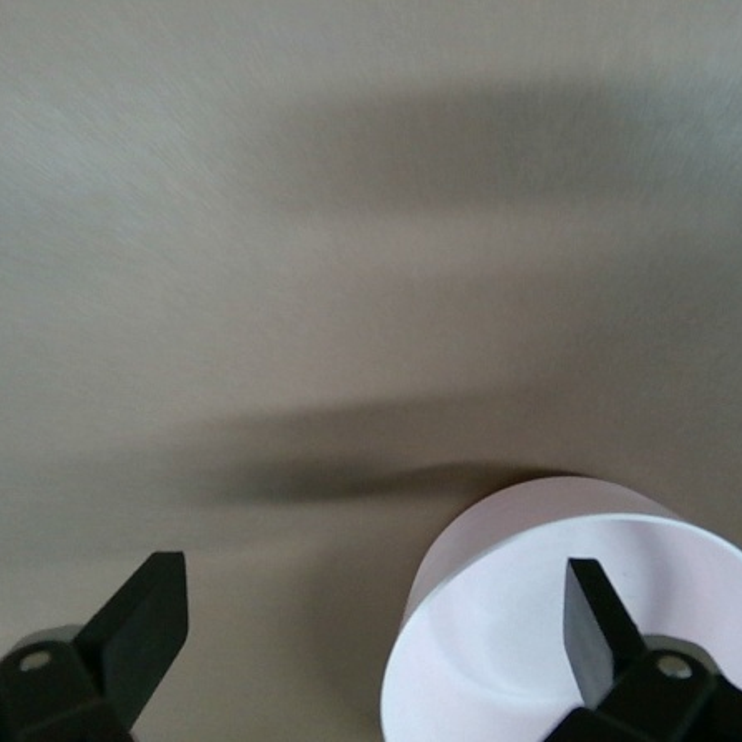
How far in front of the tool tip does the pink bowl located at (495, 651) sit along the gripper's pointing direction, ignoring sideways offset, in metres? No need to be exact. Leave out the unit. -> 0.06
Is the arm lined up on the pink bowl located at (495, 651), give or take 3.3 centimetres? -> No
